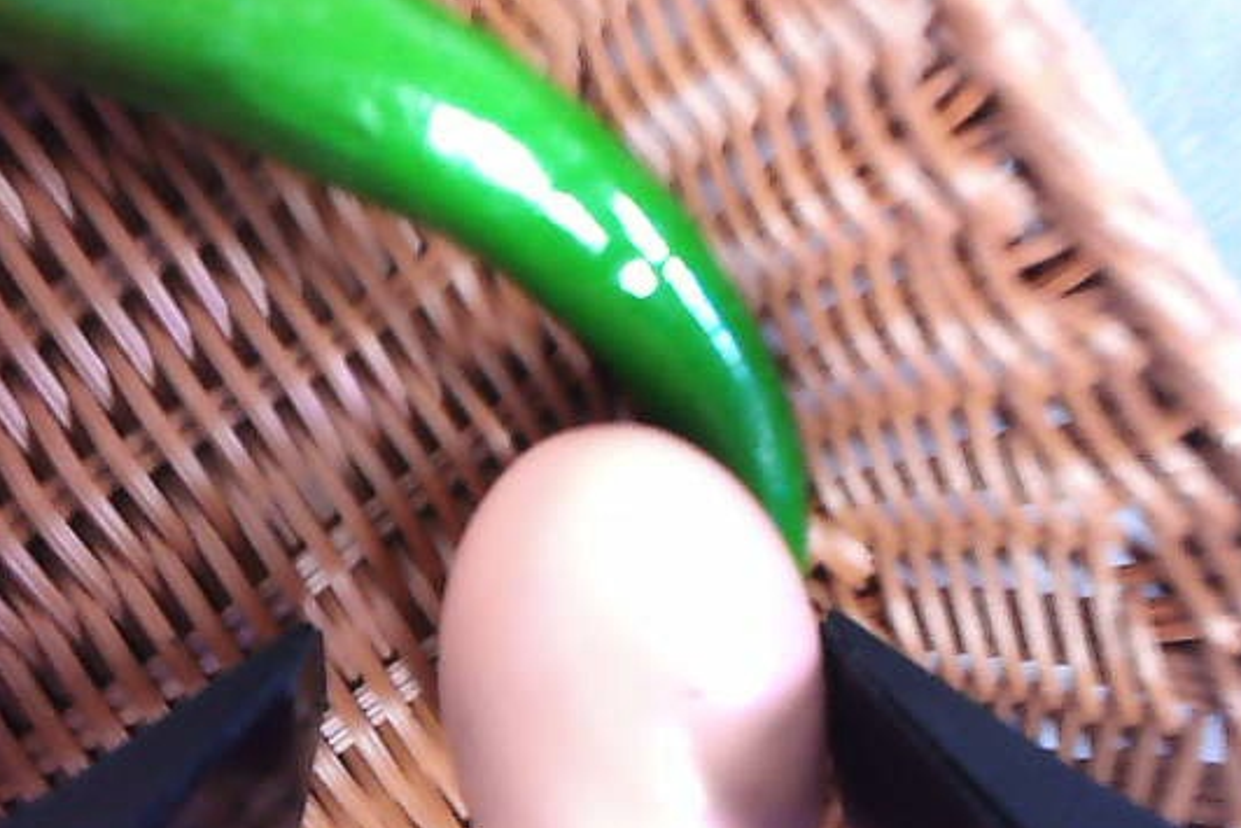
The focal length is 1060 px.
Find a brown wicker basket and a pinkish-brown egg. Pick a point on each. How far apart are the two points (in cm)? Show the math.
Brown wicker basket: pixel (162, 418), depth ≈ 13.2 cm
Pinkish-brown egg: pixel (628, 696), depth ≈ 10.2 cm
Gap in the image plane ≈ 6.2 cm
Depth gap = 13.2 − 10.2 = 3.0 cm
Distance = √(gap in the image plane² + depth gap²) = √(6.2² + 3.0²) = 6.9 cm
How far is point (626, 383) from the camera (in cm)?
13.3
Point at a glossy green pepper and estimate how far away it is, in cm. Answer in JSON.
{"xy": [397, 87], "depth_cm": 10.9}
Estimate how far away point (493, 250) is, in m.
0.12
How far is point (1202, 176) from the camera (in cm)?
19.0
